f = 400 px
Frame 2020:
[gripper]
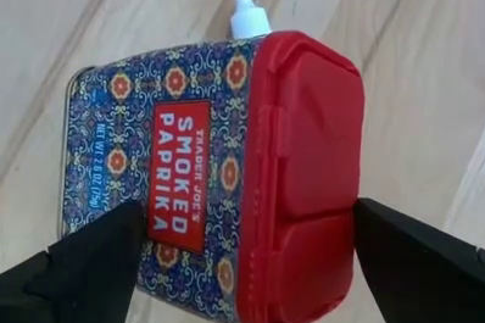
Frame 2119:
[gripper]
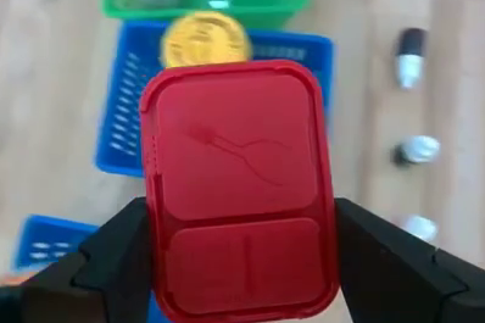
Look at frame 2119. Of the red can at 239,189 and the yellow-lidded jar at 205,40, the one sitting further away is the yellow-lidded jar.
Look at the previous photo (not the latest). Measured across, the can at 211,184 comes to 6.4 centimetres.
